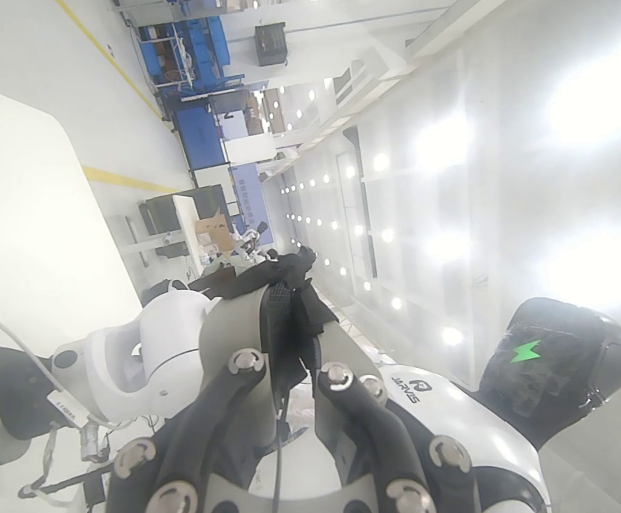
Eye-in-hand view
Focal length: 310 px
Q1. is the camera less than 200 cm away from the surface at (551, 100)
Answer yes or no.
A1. No.

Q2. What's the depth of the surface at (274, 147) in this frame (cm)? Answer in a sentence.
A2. From the lens, the surface at (274, 147) is about 745.3 cm away.

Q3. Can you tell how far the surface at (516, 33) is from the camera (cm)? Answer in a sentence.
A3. Seen from the camera, the surface at (516, 33) lies at a depth of 437.9 cm.

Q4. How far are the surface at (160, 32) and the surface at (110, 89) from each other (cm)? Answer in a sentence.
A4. Between the surface at (160, 32) and the surface at (110, 89), the distance is 242.4 cm.

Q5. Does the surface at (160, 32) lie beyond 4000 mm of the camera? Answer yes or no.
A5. Yes.

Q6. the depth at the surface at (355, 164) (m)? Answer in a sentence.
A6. Seen from the camera, the surface at (355, 164) lies at a depth of 7.638 m.

